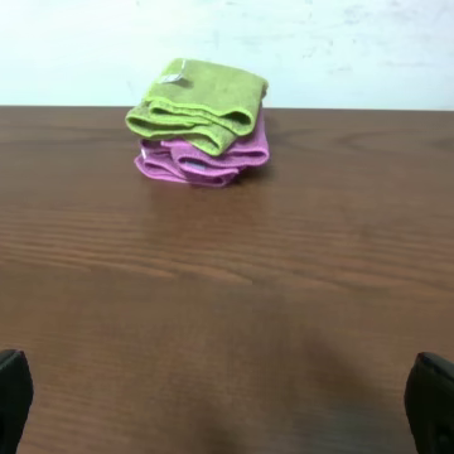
<question>Measure the gap from the fingertips to the cloth at (202, 107). I need it in inches.</question>
<answer>13.4 inches</answer>
